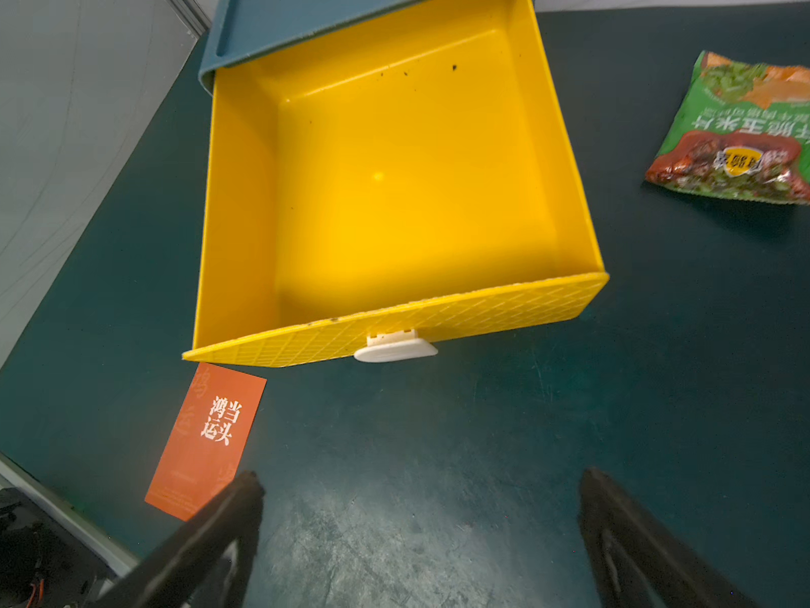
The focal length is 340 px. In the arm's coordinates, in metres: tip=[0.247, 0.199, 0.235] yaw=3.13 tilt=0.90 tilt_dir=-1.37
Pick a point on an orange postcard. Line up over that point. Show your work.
Orange postcard: at (211, 429)
Going straight down, the gripper lands at: (479, 471)
Error right in the image: about -0.291 m
Error up in the image: about 0.036 m
Image right, in the arm's axes = (cos(yaw), sin(yaw)) = (cos(3.13), sin(3.13)) = (-1.000, 0.012)
Image up, in the arm's axes = (-sin(yaw), cos(yaw)) = (-0.012, -1.000)
Move = error right * image right + error up * image up = -0.291 * (-1.000, 0.012) + 0.036 * (-0.012, -1.000) = (0.291, -0.039) m
Target = tip + move = (0.247, 0.199) + (0.291, -0.039) = (0.538, 0.160) m
Distance to move = sqrt(0.291^2 + (-0.039)^2) = 0.294 m
Already lined up (within 0.02 m)? 0.294 >= 0.02, so no
